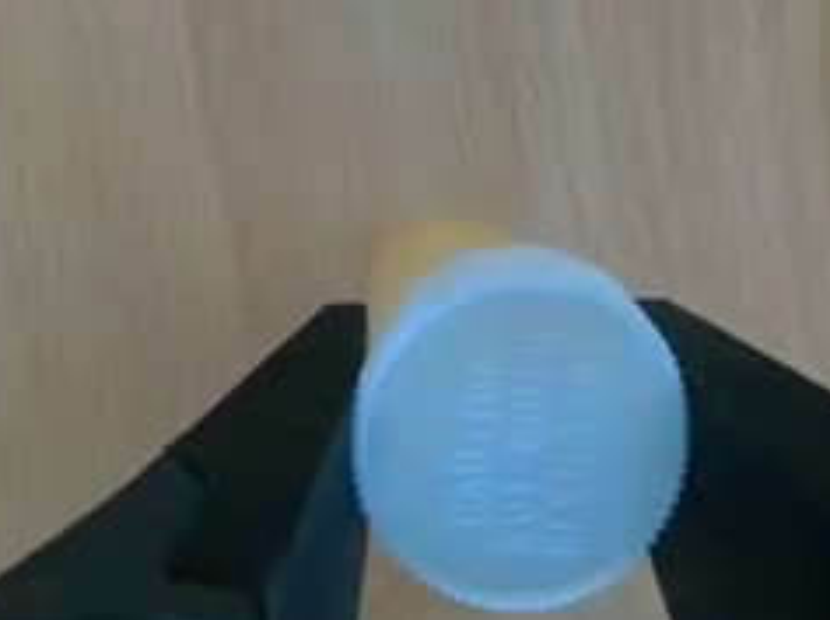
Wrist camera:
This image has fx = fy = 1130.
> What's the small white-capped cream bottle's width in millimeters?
24 millimeters
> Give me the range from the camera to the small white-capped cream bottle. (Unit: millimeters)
80 millimeters
